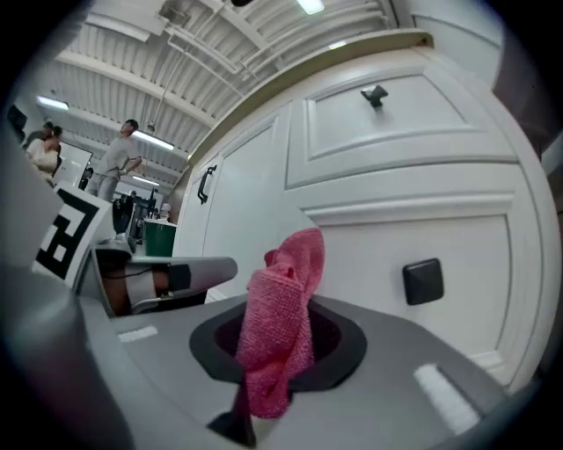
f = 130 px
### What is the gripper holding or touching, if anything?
A pinkish-red cloth

### Give me the range from the camera to the surface at (266, 175). In centimetres, please. Round it. Leave out the unit.
20

### How much distance separates the camera from the cloth located at (281, 326), in centimetres? Round it. Leave out the unit.
7

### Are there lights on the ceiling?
Yes, there are

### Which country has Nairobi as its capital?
Kenya

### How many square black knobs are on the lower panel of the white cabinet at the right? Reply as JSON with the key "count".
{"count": 1}

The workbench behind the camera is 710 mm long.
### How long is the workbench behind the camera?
710 mm

